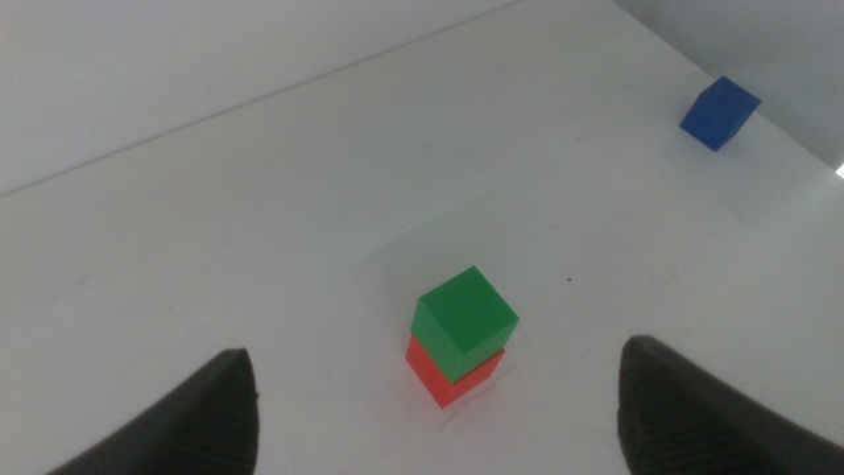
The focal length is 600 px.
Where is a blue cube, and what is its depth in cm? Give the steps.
Location: (725, 104)
Endpoints: (697, 97), (739, 127)
Size in the image = sqrt((739 - 697)^2 + (127 - 97)^2) = 52 px
Real size ≈ 5.5 cm
Depth = focal length * real size / size in the image = 600 * 5.5 / 52 = 63.5 cm
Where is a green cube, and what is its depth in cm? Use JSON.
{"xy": [464, 318], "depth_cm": 40.0}
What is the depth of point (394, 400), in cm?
48.0
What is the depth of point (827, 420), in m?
0.498
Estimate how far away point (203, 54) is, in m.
0.551
